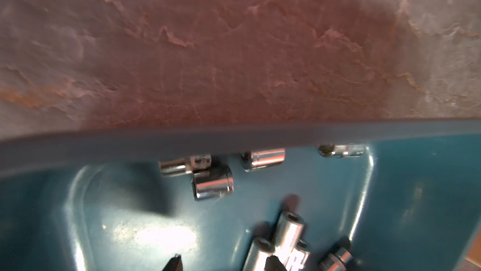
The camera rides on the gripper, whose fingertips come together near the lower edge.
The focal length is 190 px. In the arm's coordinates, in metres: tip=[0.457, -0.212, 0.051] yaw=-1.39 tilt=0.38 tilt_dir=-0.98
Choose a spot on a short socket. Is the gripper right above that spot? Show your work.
Short socket: at (212, 181)
Going straight down, the gripper lands at: (207, 226)
Offset right in the picture: about 0.000 m
Offset up in the picture: about 0.037 m
Picture right, in the arm's axes = (cos(yaw), sin(yaw)) = (cos(-1.39), sin(-1.39)) = (0.180, -0.984)
Picture up, in the arm's axes = (-sin(yaw), cos(yaw)) = (0.984, 0.180)
Move = offset right * picture right + offset up * picture up = 0.000 * (0.180, -0.984) + 0.037 * (0.984, 0.180) = (0.036, 0.007) m
Target = tip + move = (0.457, -0.212) + (0.036, 0.007) = (0.493, -0.205) m
Distance to move = sqrt(0.036^2 + 0.007^2) = 0.037 m
Lined up (within 0.02 m)? 0.037 >= 0.02, so no
